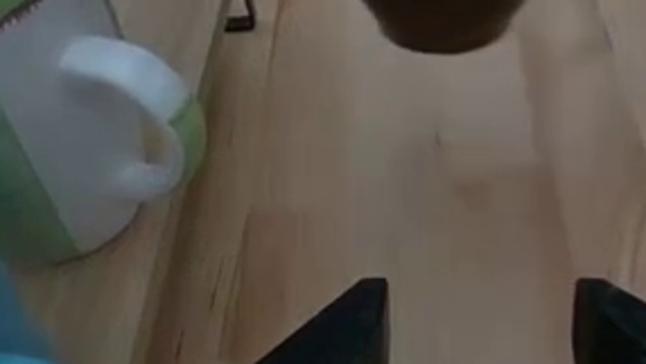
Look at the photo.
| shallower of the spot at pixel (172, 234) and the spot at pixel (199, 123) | The spot at pixel (199, 123) |
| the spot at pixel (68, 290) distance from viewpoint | 0.26 metres |
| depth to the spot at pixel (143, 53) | 0.21 metres |
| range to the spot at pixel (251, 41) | 0.42 metres |
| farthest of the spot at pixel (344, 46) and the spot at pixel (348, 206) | The spot at pixel (344, 46) |
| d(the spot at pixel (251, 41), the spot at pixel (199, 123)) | 0.21 metres |
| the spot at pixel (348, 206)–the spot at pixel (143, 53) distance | 0.14 metres |
